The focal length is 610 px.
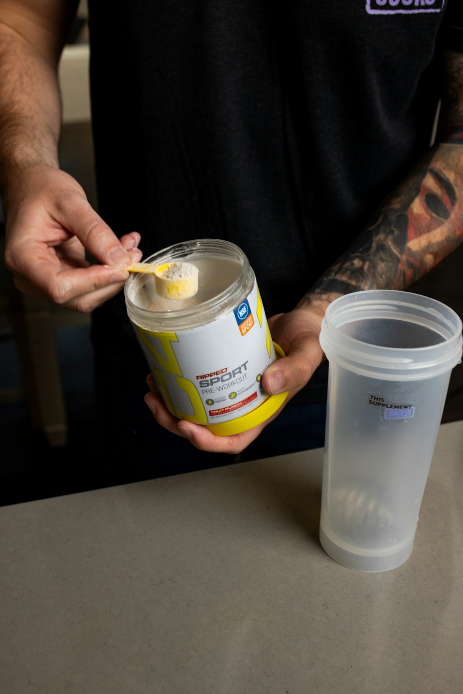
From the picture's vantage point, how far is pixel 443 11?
747 mm

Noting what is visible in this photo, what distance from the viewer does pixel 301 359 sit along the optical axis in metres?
0.59

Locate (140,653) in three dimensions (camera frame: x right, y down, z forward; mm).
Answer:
(-74, 251, 492)

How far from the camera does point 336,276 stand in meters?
0.78

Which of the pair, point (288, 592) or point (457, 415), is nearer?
point (288, 592)

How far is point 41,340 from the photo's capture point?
1.65 meters

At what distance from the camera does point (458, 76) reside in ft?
2.59

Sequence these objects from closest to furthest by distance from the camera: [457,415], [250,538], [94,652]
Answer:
[94,652], [250,538], [457,415]

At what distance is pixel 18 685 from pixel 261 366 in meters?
0.33

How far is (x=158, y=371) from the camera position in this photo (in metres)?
0.52

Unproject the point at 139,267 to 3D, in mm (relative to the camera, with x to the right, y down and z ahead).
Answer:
(-84, -72, 553)

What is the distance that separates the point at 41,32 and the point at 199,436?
665 mm

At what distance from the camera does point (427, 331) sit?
54cm

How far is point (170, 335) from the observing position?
0.47 m

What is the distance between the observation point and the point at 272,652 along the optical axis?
488mm

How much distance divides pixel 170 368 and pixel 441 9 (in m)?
0.57

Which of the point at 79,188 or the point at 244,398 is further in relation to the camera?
the point at 79,188

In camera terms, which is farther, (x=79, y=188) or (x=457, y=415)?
(x=457, y=415)

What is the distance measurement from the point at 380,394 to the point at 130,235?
0.30m

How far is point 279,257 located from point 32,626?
556 millimetres

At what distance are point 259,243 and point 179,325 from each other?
0.40 metres

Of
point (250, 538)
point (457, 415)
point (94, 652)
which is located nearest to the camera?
point (94, 652)

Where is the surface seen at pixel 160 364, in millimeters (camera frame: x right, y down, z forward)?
(-59, 14, 506)
